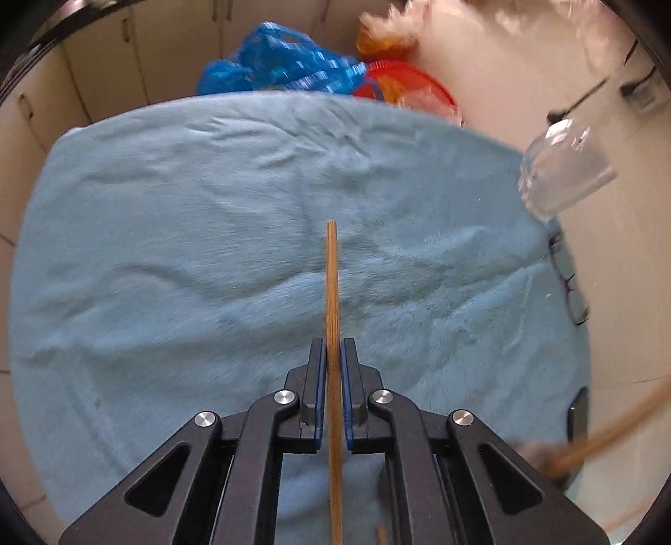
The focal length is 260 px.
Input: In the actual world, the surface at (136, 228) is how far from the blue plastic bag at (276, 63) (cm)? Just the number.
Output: 49.4
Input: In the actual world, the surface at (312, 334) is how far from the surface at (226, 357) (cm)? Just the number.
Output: 5.2
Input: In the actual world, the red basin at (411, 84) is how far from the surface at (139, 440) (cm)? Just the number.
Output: 83.0
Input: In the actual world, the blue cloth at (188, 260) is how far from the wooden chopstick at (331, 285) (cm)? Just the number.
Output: 8.9
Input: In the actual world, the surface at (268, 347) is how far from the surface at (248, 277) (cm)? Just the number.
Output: 4.3
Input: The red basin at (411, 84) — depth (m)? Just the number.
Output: 0.532
